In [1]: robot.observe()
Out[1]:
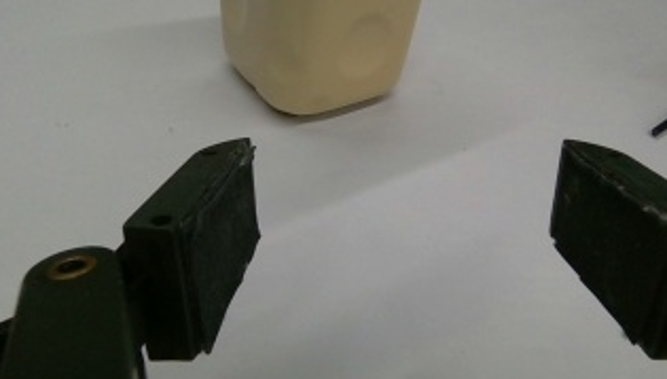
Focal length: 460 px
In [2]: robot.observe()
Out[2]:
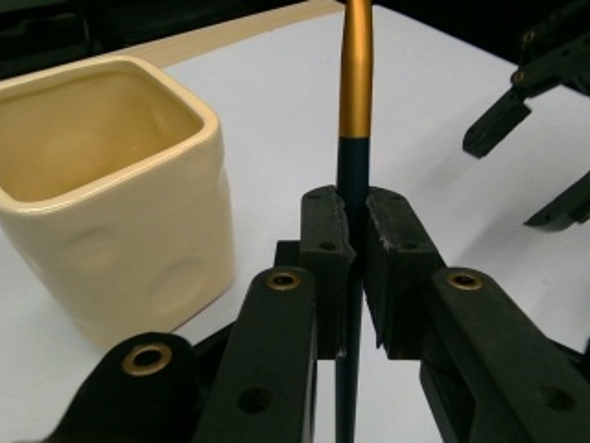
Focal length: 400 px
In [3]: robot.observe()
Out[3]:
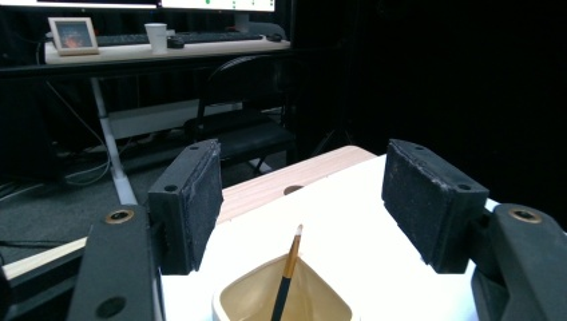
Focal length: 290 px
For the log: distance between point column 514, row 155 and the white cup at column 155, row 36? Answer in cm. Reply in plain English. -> I'd say 131.8 cm.
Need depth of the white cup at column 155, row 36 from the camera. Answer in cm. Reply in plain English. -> 110.4 cm.
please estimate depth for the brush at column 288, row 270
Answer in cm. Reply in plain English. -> 22.8 cm.
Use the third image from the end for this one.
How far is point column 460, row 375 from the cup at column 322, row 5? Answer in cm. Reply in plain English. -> It comes to 15.3 cm.
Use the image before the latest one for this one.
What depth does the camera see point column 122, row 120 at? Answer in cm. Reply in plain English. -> Around 20.6 cm.
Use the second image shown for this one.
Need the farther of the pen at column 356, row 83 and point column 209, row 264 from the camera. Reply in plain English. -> I think point column 209, row 264.
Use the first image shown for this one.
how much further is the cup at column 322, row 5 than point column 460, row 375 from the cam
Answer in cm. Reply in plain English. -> 3.5 cm more distance.
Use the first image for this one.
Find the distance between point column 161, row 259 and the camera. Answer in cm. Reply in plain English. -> The depth is 7.4 cm.
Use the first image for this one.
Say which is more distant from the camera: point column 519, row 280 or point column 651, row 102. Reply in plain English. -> Point column 651, row 102 is further away.
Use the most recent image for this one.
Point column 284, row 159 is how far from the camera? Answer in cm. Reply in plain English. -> Approximately 190.5 cm.
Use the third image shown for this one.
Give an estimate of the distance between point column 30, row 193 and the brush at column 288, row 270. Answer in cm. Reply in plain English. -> It comes to 185.9 cm.
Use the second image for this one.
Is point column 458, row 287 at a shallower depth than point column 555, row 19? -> Yes.
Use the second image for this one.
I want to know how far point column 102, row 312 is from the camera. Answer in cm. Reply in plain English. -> Around 17.1 cm.
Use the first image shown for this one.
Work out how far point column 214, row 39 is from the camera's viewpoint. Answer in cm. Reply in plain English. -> Point column 214, row 39 sits about 29.3 cm away.
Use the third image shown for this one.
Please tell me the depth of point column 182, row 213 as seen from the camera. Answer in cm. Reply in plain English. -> Close to 7.4 cm.
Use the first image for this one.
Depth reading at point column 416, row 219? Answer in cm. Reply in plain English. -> 20.3 cm.
